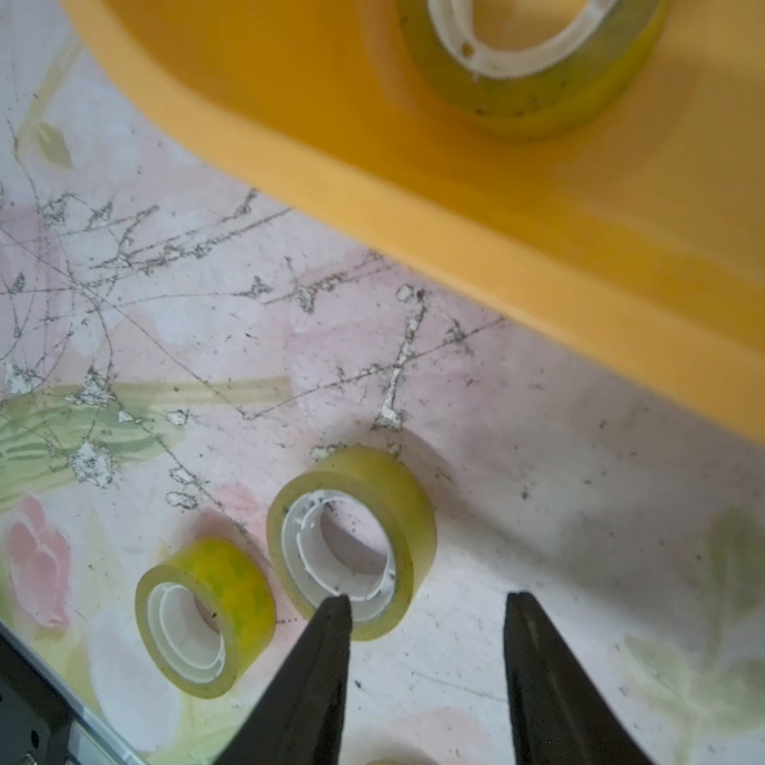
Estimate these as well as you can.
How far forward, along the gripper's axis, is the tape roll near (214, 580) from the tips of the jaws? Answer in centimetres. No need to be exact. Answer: 3
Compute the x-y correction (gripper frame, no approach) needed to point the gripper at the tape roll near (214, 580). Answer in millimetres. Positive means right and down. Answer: -69, 30
